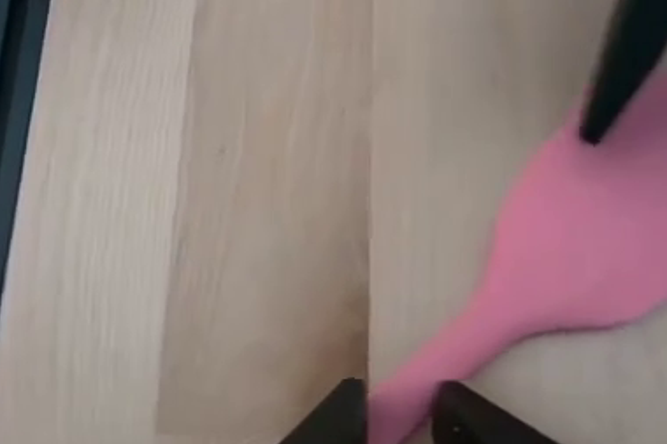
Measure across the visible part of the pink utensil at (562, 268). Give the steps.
Real size: about 2.8 cm
Endpoints: (502, 205), (616, 324)
Apparent size = sqrt((616 - 502)^2 + (324 - 205)^2) = 165 px
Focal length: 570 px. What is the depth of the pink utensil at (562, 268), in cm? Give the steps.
Depth = focal length * real size / apparent size = 570 * 2.8 / 165 = 9.7 cm
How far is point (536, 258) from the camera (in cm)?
9.9
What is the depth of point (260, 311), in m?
0.106
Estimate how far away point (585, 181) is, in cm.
10.1
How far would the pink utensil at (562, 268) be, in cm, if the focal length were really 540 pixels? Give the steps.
Depth = focal length * real size / apparent size = 540 * 2.8 / 165 = 9.2 cm
